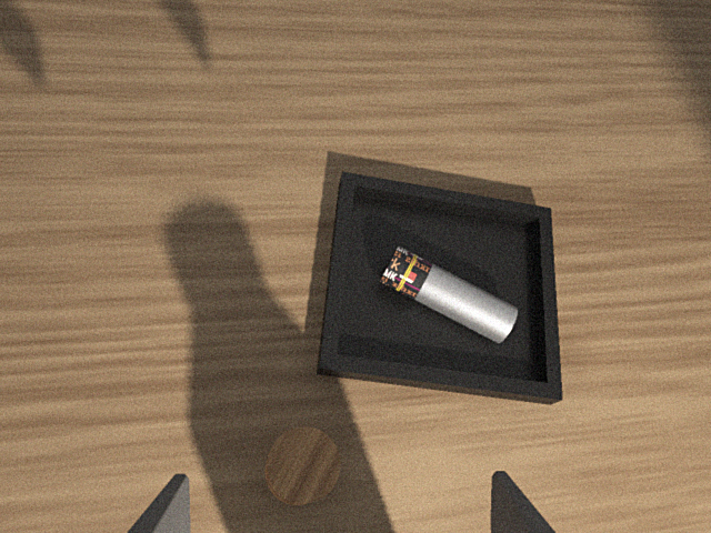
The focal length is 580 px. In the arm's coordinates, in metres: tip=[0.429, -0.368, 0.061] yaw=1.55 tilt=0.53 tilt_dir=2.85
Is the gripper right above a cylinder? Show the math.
Cylinder: at (302, 465)
Where the gripper would land: (293, 511)
Error right in the picture ≈ 0.001 m
Error up in the picture ≈ 0.017 m
Picture right, in the arm's axes = (cos(yaw), sin(yaw)) = (cos(1.55), sin(1.55)) = (0.021, 1.000)
Picture up, in the arm's axes = (-sin(yaw), cos(yaw)) = (-1.000, 0.021)
Move = error right · picture right + error up · picture up = 0.001 · (0.021, 1.000) + 0.017 · (-1.000, 0.021) = (-0.017, 0.001) m
Target = tip + move = (0.429, -0.368) + (-0.017, 0.001) = (0.412, -0.367) m
Length of the move = √((-0.017)² + 0.001²) = 0.017 m
Lined up (within 0.02 m)? 0.017 < 0.02, so yes
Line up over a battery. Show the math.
Battery: at (449, 294)
Where the gripper would land: (293, 511)
Error right in the picture ≈ 0.073 m
Error up in the picture ≈ 0.100 m
Picture right, in the arm's axes = (cos(yaw), sin(yaw)) = (cos(1.55), sin(1.55)) = (0.021, 1.000)
Picture up, in the arm's axes = (-sin(yaw), cos(yaw)) = (-1.000, 0.021)
Move = error right · picture right + error up · picture up = 0.073 · (0.021, 1.000) + 0.100 · (-1.000, 0.021) = (-0.098, 0.075) m
Target = tip + move = (0.429, -0.368) + (-0.098, 0.075) = (0.331, -0.293) m
Length of the move = √((-0.098)² + 0.075²) = 0.123 m
Lined up already (within 0.02 m)? 0.123 ≥ 0.02, so no
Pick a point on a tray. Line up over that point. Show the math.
Tray: at (420, 334)
Where the gripper would land: (293, 511)
Error right in the picture ≈ 0.063 m
Error up in the picture ≈ 0.084 m
Picture right, in the arm's axes = (cos(yaw), sin(yaw)) = (cos(1.55), sin(1.55)) = (0.021, 1.000)
Picture up, in the arm's axes = (-sin(yaw), cos(yaw)) = (-1.000, 0.021)
Move = error right · picture right + error up · picture up = 0.063 · (0.021, 1.000) + 0.084 · (-1.000, 0.021) = (-0.083, 0.065) m
Target = tip + move = (0.429, -0.368) + (-0.083, 0.065) = (0.346, -0.303) m
Length of the move = √((-0.083)² + 0.065²) = 0.105 m
Lined up already (within 0.02 m)? 0.105 ≥ 0.02, so no
